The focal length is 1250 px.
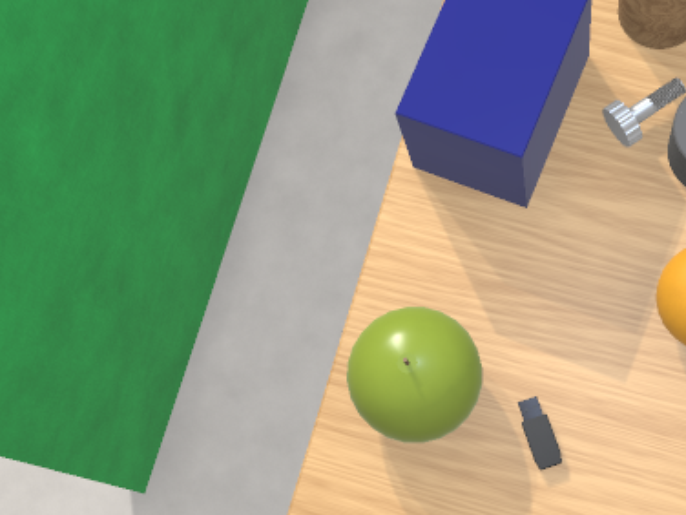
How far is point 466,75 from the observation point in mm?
704

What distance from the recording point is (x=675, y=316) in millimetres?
697

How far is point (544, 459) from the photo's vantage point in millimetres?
725

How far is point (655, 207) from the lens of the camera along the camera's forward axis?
762mm

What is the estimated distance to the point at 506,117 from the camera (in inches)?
27.31

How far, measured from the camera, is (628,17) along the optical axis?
30.31 inches

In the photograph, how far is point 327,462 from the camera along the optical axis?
0.755 metres
